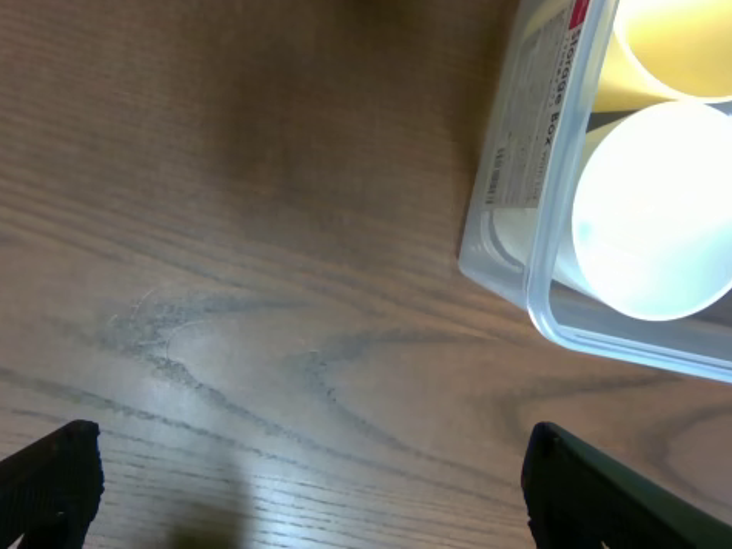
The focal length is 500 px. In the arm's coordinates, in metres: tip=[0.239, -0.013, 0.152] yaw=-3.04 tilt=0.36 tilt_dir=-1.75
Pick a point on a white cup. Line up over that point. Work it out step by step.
White cup: pixel (660, 242)
Going straight down, the gripper lands at: (270, 306)
Offset right in the picture: about 0.142 m
Offset up in the picture: about 0.038 m
Picture right, in the arm's axes = (cos(yaw), sin(yaw)) = (cos(-3.04), sin(-3.04)) = (-0.995, -0.101)
Picture up, in the arm's axes = (-sin(yaw), cos(yaw)) = (0.101, -0.995)
Move = offset right * picture right + offset up * picture up = 0.142 * (-0.995, -0.101) + 0.038 * (0.101, -0.995) = (-0.137, -0.052) m
Target = tip + move = (0.239, -0.013) + (-0.137, -0.052) = (0.102, -0.065) m
Length of the move = sqrt((-0.137)^2 + (-0.052)^2) = 0.147 m
Already lined up (within 0.02 m)? 0.147 >= 0.02, so no
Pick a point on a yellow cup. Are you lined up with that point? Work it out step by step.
Yellow cup: pixel (700, 47)
Going straight down, the gripper lands at: (270, 306)
Offset right in the picture: about 0.162 m
Offset up in the picture: about 0.114 m
Picture right, in the arm's axes = (cos(yaw), sin(yaw)) = (cos(-3.04), sin(-3.04)) = (-0.995, -0.101)
Picture up, in the arm's axes = (-sin(yaw), cos(yaw)) = (0.101, -0.995)
Move = offset right * picture right + offset up * picture up = 0.162 * (-0.995, -0.101) + 0.114 * (0.101, -0.995) = (-0.150, -0.130) m
Target = tip + move = (0.239, -0.013) + (-0.150, -0.130) = (0.089, -0.143) m
Length of the move = sqrt((-0.150)^2 + (-0.130)^2) = 0.198 m
Lined up (within 0.02 m)? 0.198 >= 0.02, so no
